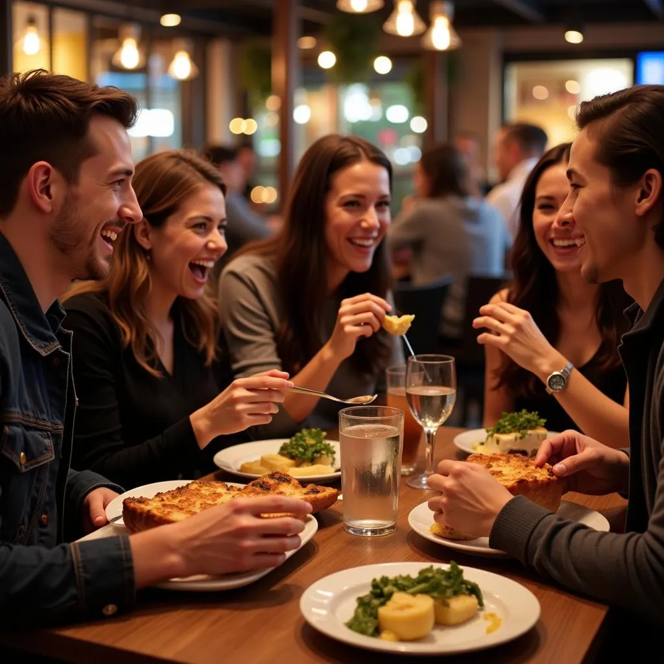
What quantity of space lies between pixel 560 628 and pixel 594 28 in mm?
10787

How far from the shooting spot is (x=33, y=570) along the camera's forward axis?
4.03 ft

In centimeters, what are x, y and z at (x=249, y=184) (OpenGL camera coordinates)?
(-95, 171, -1018)

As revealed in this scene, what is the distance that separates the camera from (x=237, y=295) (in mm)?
2688

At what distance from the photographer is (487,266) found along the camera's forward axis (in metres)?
5.89

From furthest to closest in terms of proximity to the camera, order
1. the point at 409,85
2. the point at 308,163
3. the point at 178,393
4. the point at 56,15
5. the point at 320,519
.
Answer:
the point at 409,85 → the point at 56,15 → the point at 308,163 → the point at 178,393 → the point at 320,519

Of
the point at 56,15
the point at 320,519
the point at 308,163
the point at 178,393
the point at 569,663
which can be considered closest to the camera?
the point at 569,663

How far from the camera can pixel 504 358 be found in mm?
2545

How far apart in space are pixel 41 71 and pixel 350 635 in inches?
43.6

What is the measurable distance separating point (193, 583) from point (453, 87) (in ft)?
34.8

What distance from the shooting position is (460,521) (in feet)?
4.75

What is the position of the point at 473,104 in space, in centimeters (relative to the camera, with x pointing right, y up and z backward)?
(180, 290, -1119)

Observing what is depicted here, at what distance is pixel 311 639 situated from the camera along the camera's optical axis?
3.93 ft

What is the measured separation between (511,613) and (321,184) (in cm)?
179

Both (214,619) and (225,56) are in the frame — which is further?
(225,56)

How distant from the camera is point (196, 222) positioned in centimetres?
240

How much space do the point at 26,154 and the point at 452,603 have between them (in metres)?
1.01

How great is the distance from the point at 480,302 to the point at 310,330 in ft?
6.67

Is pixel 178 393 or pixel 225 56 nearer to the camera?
pixel 178 393

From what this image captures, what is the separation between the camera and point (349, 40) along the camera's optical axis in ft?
32.1

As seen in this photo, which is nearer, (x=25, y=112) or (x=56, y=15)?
(x=25, y=112)

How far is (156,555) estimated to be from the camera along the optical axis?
4.22ft

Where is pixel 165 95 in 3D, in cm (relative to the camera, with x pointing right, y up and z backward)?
(-211, 300, -1116)
